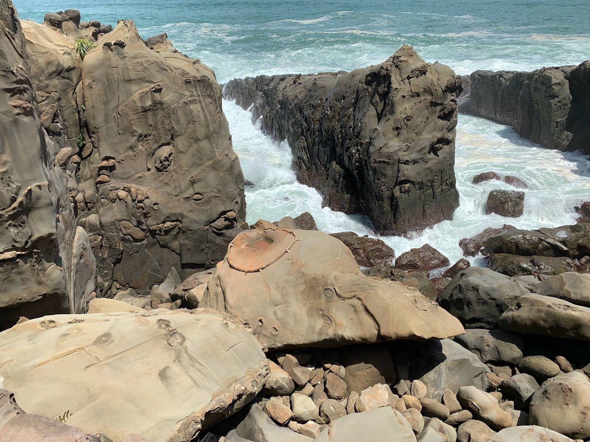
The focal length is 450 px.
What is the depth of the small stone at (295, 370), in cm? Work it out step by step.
Edge pixels: (283, 359), (307, 381)
Physical size ≈ 33.0 cm
Apparent size = sqrt((307 - 283)^2 + (381 - 359)^2) = 33 px
Depth = focal length * physical size / apparent size = 450 * 33.0 / 33 = 450.0 cm
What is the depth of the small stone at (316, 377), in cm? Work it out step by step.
Edge pixels: (316, 368), (316, 384)
Physical size ≈ 16.5 cm
Apparent size = 384 - 368 = 16 px
Depth = focal length * physical size / apparent size = 450 * 16.5 / 16 = 464.1 cm
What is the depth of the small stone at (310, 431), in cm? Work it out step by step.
Edge pixels: (300, 425), (320, 432)
Physical size ≈ 18.2 cm
Apparent size = sqrt((320 - 300)^2 + (432 - 425)^2) = 21 px
Depth = focal length * physical size / apparent size = 450 * 18.2 / 21 = 390.0 cm
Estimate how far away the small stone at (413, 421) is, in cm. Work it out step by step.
Edge pixels: (407, 408), (422, 431)
Physical size ≈ 23.8 cm
Apparent size = sqrt((422 - 407)^2 + (431 - 408)^2) = 27 px
Depth = focal length * physical size / apparent size = 450 * 23.8 / 27 = 396.7 cm
